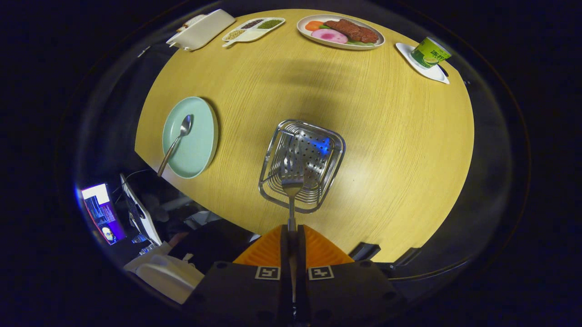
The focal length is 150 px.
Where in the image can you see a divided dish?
(252, 29)

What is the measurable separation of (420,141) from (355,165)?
0.15 m

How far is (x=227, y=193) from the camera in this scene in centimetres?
28.3

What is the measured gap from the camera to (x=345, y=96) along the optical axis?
0.696 feet

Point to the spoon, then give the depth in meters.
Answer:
(177, 141), 0.279 meters

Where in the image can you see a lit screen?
(102, 213)

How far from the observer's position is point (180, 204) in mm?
1041

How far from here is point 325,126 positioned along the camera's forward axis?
0.23 m

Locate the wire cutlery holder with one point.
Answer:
(273,150)

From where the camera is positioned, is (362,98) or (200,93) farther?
(200,93)

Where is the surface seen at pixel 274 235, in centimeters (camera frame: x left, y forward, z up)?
(1.7, 11.6, -6.4)

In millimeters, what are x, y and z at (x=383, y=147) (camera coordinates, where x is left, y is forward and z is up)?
(-148, 215, 42)

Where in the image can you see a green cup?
(429,52)

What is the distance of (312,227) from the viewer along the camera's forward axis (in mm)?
258

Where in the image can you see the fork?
[291,190]

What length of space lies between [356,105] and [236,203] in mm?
309

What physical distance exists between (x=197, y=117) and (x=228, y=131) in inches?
3.91

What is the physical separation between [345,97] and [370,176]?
6.19 inches

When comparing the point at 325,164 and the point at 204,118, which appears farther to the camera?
the point at 204,118

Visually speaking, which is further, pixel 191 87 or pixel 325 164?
pixel 191 87

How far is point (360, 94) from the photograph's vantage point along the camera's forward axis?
206mm

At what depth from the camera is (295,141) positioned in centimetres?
22.4

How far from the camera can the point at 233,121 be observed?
252 mm
